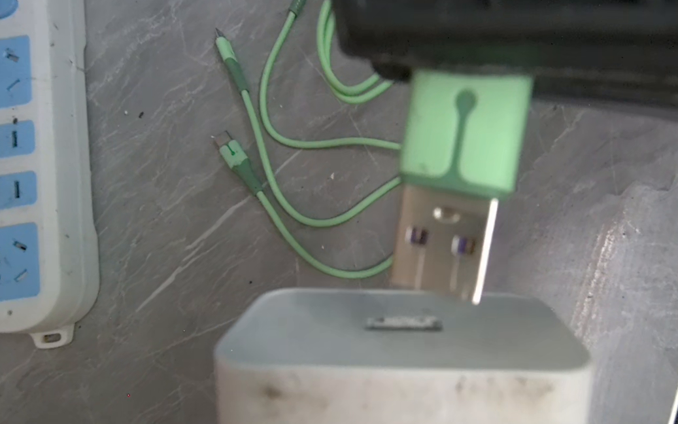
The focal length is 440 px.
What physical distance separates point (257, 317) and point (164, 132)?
21.4 cm

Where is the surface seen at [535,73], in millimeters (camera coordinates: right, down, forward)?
(22, -14, 47)

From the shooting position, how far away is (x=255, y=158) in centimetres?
25.2

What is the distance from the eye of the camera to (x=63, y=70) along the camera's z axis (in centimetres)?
25.7

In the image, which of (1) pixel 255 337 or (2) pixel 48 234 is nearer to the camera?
(1) pixel 255 337

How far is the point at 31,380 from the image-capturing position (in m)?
0.26

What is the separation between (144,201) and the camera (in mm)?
260

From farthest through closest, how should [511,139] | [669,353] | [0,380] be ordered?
[0,380], [669,353], [511,139]

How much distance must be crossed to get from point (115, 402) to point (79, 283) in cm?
6.2

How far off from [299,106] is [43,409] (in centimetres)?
20.5

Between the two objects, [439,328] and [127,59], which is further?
[127,59]

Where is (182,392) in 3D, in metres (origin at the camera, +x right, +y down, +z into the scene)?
(-0.081, 0.090, 0.241)

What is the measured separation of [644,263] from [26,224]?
308 mm

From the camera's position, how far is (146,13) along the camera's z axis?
27.6 centimetres

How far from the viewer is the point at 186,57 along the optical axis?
0.27 m

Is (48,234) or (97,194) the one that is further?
(97,194)

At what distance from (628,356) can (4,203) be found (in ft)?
1.04

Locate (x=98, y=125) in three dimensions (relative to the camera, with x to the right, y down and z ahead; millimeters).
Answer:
(-131, -44, 272)

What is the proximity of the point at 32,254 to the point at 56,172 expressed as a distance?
39 millimetres

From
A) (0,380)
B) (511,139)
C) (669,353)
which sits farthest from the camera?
(0,380)

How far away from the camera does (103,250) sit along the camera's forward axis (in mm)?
261

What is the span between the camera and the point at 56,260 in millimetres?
233

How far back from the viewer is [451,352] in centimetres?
5.9
